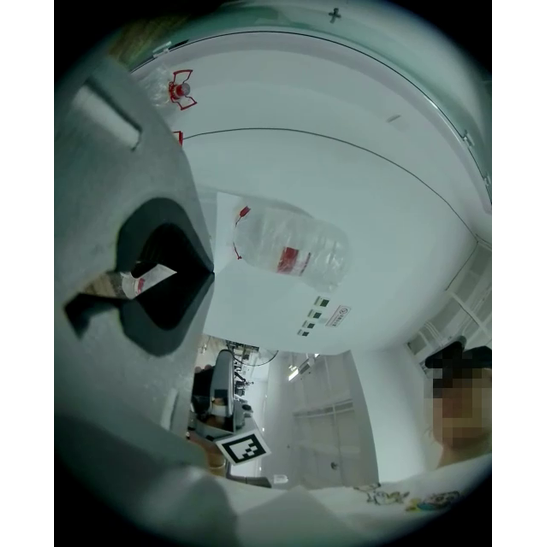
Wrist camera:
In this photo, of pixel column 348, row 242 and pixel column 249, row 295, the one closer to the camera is pixel column 348, row 242.
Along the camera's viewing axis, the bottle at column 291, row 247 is 42.6 centimeters out.
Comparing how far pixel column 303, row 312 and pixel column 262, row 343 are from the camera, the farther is pixel column 262, row 343.
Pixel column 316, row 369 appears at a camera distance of 338.4 centimeters.
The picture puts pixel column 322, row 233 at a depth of 42.6 centimeters.
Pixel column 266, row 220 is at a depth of 42.5 centimeters.
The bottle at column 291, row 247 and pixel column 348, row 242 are 22.4 centimeters apart.
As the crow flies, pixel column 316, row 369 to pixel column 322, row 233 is 448.3 centimeters.
